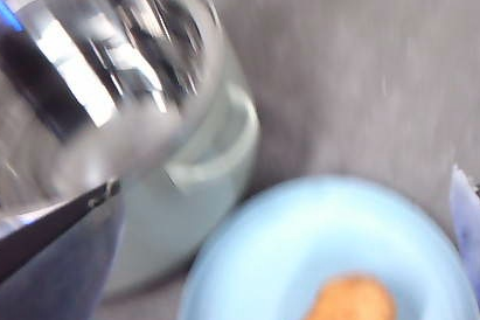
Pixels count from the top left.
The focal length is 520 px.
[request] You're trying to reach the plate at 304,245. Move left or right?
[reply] right
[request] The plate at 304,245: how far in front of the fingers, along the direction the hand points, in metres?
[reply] 0.217
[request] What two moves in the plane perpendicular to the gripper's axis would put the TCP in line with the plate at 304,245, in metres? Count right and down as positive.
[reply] 0.011, 0.183
